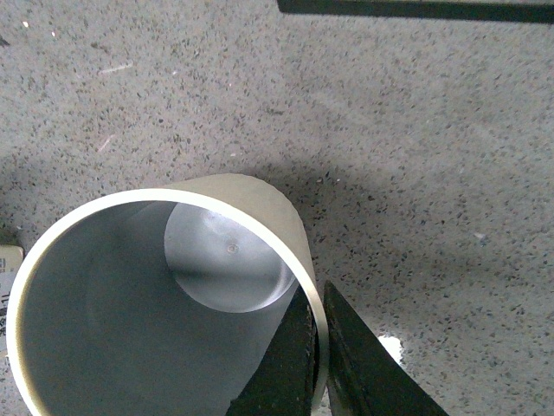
**Question:** Point (106, 44) is how far from the camera?
A: 0.231 metres
B: 0.077 metres
C: 0.134 metres
**Answer:** A

**Question:** Say the depth of point (538, 379).
A: 0.049 metres
B: 0.092 metres
C: 0.172 metres
D: 0.026 metres
**Answer:** C

**Question:** in the picture how much farther away point (86, 97) is than point (449, 322)
A: 0.048 metres
B: 0.162 metres
C: 0.088 metres
D: 0.027 metres
**Answer:** A

**Question:** Guess how far point (315, 269) is from the lens.
A: 0.424 metres
B: 0.195 metres
C: 2.010 metres
D: 0.923 metres
**Answer:** B

